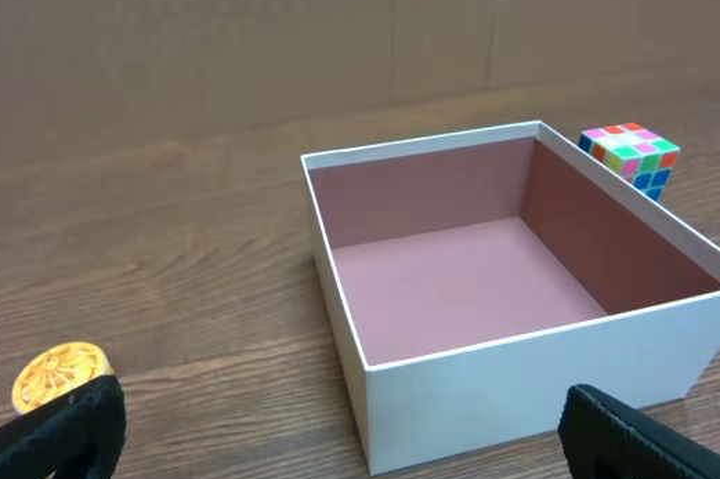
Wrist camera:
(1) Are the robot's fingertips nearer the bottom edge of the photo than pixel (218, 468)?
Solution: No.
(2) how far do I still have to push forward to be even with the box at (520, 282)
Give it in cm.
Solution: ~21.7 centimetres.
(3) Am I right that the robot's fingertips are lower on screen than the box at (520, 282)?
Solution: Yes.
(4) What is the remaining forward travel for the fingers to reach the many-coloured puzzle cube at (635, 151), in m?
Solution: ~0.297 metres.
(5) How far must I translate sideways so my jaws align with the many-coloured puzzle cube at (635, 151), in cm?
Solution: 24.3 centimetres right.
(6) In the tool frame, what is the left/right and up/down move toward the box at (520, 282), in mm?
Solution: 132 millimetres right and 103 millimetres down.
